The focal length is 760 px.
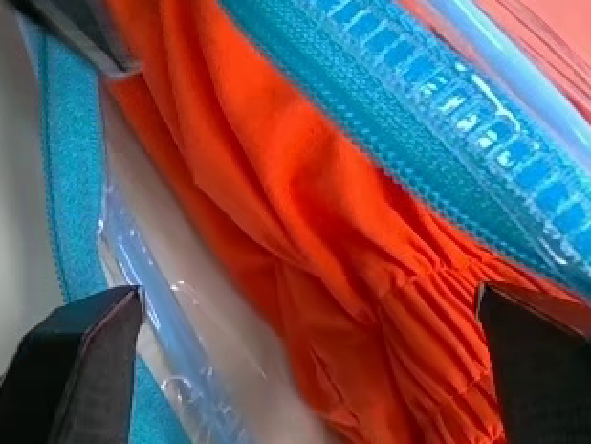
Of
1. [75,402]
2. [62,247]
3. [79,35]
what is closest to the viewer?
[75,402]

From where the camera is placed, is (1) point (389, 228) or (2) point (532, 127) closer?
(2) point (532, 127)

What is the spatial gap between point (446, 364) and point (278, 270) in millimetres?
36

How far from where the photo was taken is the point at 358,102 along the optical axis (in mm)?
84

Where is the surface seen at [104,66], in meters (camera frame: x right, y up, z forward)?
(-0.026, 0.021, 0.101)

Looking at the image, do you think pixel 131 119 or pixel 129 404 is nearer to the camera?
pixel 129 404

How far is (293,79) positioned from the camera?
0.09m

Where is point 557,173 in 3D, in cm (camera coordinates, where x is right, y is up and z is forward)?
(2.7, 0.5, 8.0)

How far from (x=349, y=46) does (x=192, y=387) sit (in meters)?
0.07

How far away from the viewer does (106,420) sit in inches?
3.18

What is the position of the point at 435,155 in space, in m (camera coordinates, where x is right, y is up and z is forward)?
(0.015, 0.007, 0.082)

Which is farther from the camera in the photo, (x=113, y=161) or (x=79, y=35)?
(x=113, y=161)

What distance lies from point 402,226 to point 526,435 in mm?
50

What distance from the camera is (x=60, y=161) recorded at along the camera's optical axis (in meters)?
0.13

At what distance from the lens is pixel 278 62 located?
89mm

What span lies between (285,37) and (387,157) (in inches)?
0.70

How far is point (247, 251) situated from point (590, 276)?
7.4cm

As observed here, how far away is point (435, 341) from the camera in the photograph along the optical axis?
0.13 m

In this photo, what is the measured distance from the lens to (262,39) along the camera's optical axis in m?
0.09

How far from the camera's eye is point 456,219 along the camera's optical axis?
0.278ft

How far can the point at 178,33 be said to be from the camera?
13.1 cm

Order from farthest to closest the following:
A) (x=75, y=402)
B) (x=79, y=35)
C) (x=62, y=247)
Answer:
1. (x=62, y=247)
2. (x=79, y=35)
3. (x=75, y=402)
